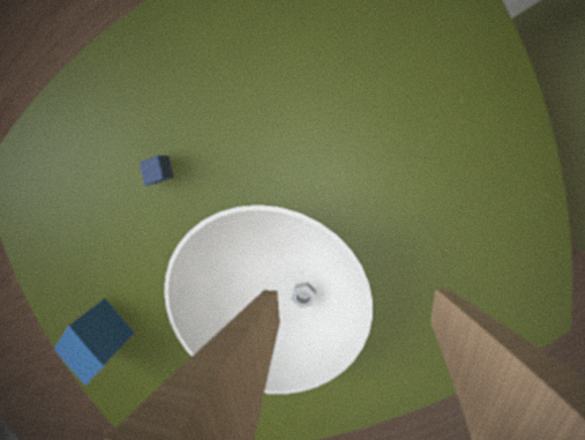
Guess how far the block at (157, 170) is from the lens.
[A] 0.115 m
[B] 0.232 m

[B]

From the camera, how far is the bowl at (279, 262)?
[A] 0.120 m
[B] 0.539 m
[C] 0.255 m

[C]

depth of the nut at (303, 300)
[A] 0.467 m
[B] 0.255 m

[B]

What's the camera depth reading for pixel (316, 157)?
[A] 0.484 m
[B] 0.239 m
[C] 0.118 m

[B]

How do pixel (326, 405) and pixel (349, 282) compare, which is closer to the camera?
[A] pixel (326, 405)
[B] pixel (349, 282)

[B]

Pixel (35, 340) farther than pixel (553, 300) by?
[A] 2.130 m
[B] 1.036 m
[C] 0.504 m
[D] 0.245 m

[B]

